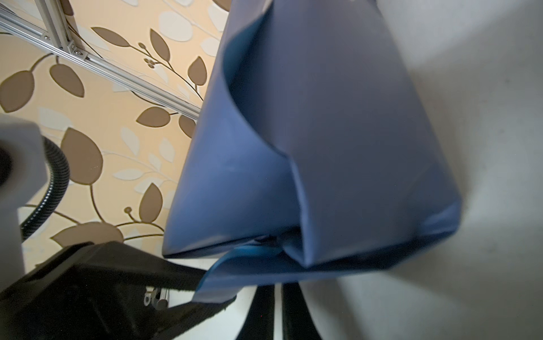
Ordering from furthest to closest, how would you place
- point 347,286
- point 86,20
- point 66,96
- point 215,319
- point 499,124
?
point 66,96 > point 86,20 > point 215,319 > point 347,286 > point 499,124

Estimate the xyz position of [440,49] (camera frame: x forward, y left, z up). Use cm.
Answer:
(8.4, -7.4, 4.9)

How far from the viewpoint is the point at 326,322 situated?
9.5cm

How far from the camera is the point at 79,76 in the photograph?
1.839 ft

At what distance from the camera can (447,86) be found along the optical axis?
0.253 ft

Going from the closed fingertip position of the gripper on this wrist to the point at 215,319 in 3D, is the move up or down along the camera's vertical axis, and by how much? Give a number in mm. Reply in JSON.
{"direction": "down", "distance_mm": 85}

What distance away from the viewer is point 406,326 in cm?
7.0

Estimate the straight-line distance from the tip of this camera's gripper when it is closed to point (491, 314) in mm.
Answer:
75

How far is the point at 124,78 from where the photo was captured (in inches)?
23.84

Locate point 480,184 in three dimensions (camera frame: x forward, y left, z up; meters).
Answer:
(0.062, -0.068, -0.005)

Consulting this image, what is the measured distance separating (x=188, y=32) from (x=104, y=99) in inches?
14.20

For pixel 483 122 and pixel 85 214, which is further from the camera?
pixel 85 214

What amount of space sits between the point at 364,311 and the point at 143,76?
773 millimetres

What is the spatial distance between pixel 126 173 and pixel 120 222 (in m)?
0.135

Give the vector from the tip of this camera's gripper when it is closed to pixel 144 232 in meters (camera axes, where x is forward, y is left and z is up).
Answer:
(0.472, 0.390, -0.131)

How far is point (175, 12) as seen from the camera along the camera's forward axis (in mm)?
416

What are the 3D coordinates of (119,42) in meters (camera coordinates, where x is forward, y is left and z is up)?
(0.511, 0.420, 0.312)

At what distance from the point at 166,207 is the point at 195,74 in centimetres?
39.8

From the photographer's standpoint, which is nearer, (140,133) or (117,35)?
(117,35)

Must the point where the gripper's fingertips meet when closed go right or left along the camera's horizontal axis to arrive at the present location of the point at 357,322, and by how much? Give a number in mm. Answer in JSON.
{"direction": "right", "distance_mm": 36}

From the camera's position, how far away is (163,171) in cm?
63.3

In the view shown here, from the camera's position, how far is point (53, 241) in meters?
0.458

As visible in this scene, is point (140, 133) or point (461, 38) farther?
point (140, 133)

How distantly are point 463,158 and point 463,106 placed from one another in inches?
0.75

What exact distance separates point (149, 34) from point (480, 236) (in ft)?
2.139

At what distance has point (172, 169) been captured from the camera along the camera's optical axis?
2.132 feet

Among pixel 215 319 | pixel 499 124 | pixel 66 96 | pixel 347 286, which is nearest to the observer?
pixel 499 124
